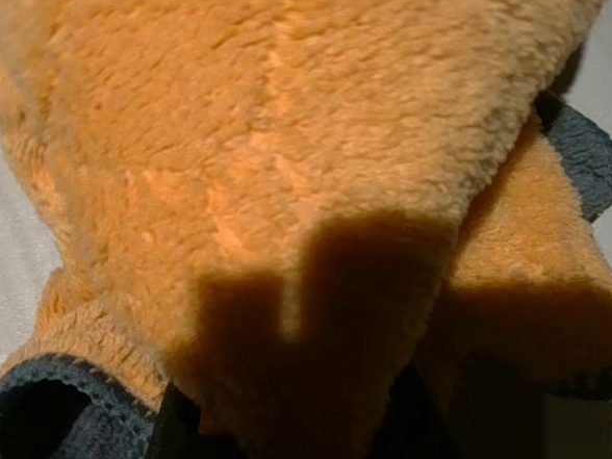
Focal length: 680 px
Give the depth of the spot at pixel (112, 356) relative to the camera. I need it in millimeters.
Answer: 108mm
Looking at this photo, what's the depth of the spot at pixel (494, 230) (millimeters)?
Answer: 113mm
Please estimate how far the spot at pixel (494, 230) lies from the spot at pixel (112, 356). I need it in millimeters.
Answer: 65mm
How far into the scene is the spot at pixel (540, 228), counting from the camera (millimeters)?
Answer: 115mm
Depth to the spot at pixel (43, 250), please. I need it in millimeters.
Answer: 172mm
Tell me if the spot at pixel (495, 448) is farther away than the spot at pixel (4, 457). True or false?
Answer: true
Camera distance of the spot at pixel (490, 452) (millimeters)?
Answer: 158mm
